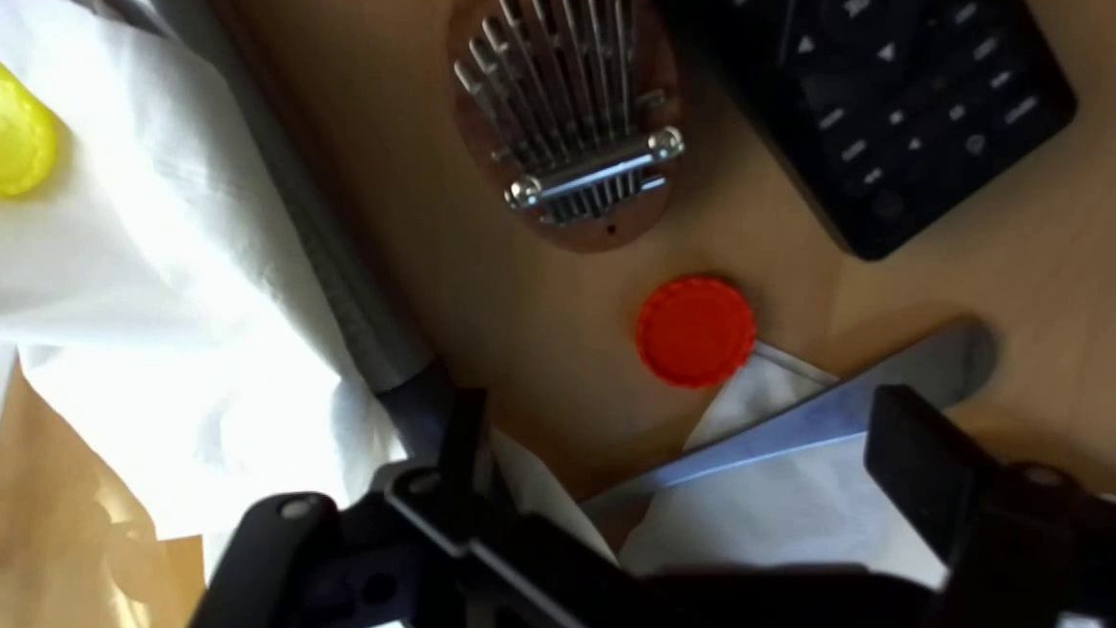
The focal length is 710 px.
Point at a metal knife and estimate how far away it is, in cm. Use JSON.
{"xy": [797, 421], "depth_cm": 19.8}
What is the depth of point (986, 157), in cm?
15.6
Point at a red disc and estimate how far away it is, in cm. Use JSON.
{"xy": [695, 331], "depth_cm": 19.0}
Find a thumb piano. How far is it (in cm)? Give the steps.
Location: (565, 117)
Edges: (458, 128), (677, 92)
Span in pixels = √((677 − 458)² + (128 − 92)²) = 222 px
Actual span ≈ 4.9 cm
Depth = focal length × actual span / span in pixels = 710 × 4.9 / 222 = 15.7 cm
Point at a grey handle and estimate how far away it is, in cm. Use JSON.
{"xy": [314, 232], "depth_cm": 15.9}
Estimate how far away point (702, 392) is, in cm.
20.0
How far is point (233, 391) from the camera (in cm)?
17.0
